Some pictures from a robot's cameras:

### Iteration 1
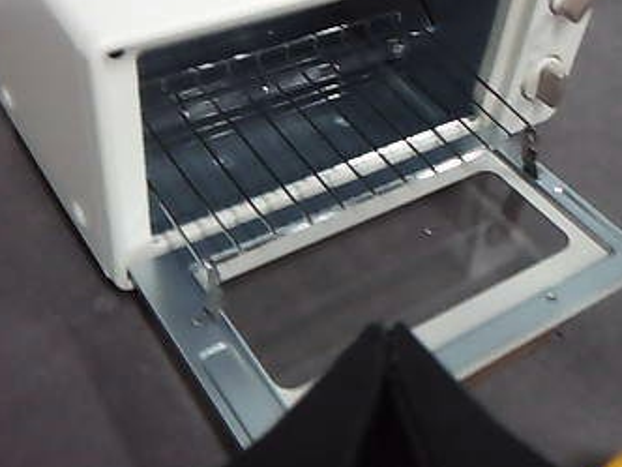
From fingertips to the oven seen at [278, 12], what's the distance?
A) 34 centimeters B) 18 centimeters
A) 34 centimeters

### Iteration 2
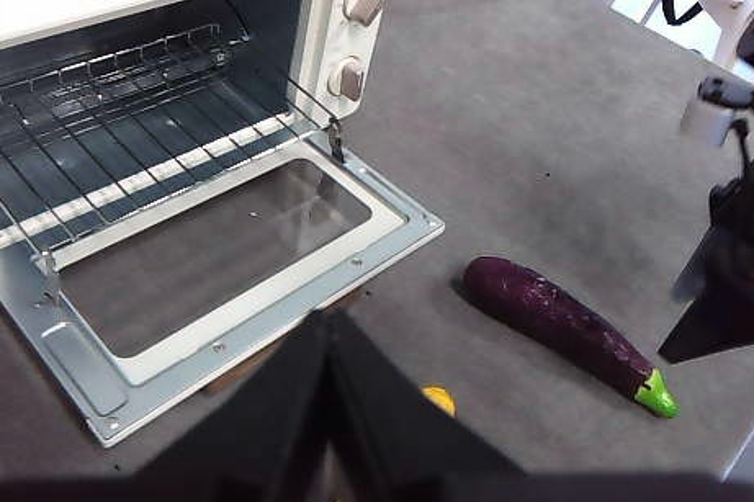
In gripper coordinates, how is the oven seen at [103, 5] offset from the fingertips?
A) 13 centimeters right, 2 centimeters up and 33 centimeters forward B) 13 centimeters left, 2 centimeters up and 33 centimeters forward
B) 13 centimeters left, 2 centimeters up and 33 centimeters forward

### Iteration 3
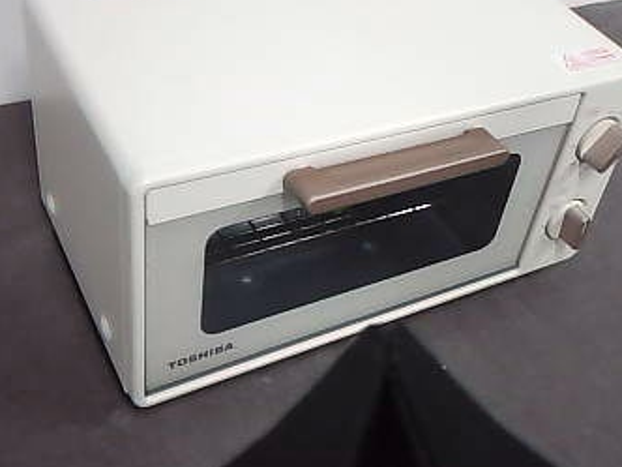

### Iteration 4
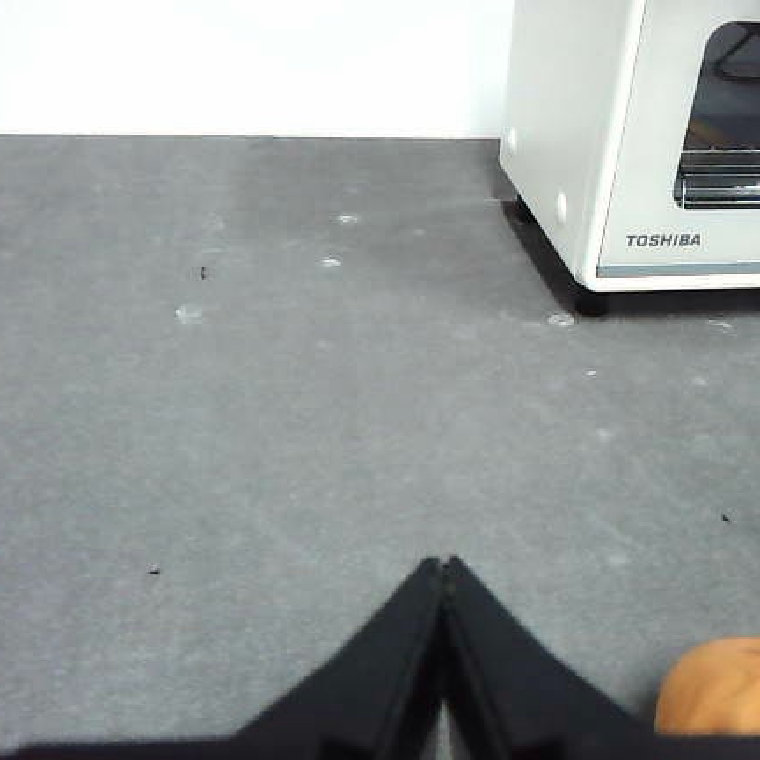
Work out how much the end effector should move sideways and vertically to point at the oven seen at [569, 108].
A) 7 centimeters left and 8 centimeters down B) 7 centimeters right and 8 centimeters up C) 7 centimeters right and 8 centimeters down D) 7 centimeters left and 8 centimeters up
B) 7 centimeters right and 8 centimeters up
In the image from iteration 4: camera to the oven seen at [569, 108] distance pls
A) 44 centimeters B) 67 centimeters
A) 44 centimeters
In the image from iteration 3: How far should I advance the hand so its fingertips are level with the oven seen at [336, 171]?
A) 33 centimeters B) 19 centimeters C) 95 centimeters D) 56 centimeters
A) 33 centimeters
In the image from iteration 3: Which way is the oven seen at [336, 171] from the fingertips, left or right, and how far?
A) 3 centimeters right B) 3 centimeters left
B) 3 centimeters left
